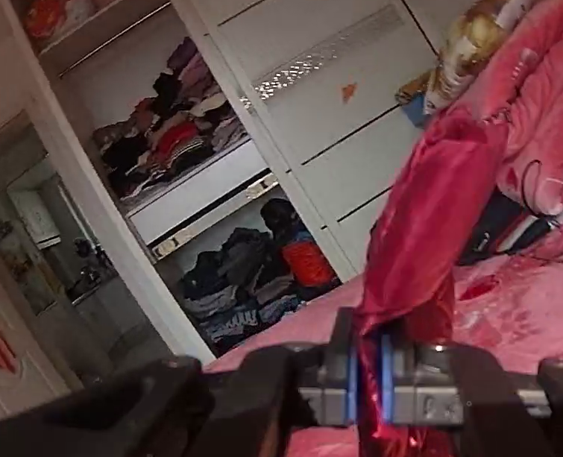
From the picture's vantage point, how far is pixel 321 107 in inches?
89.35

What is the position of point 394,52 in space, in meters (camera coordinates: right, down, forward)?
(0.463, -0.737, 2.216)

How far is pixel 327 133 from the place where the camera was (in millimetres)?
2285

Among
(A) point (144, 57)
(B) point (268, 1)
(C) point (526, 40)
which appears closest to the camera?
(C) point (526, 40)

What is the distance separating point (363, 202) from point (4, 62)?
2086 millimetres

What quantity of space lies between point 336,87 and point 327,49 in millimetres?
166

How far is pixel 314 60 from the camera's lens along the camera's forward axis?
2.240 meters

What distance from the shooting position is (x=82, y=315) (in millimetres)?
5251

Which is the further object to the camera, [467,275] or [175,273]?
[175,273]

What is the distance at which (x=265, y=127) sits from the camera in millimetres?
2299

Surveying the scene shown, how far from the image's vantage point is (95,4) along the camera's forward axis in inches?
90.85

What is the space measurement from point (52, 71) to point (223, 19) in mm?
878

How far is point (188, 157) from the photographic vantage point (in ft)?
7.964

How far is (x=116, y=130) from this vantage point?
8.319ft

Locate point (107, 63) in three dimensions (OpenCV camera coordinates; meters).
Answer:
(-0.893, -0.799, 2.618)

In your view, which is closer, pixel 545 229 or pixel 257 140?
pixel 545 229

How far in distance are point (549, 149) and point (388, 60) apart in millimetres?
1462

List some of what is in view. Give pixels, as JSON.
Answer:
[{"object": "jacket sleeve", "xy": [422, 234]}]
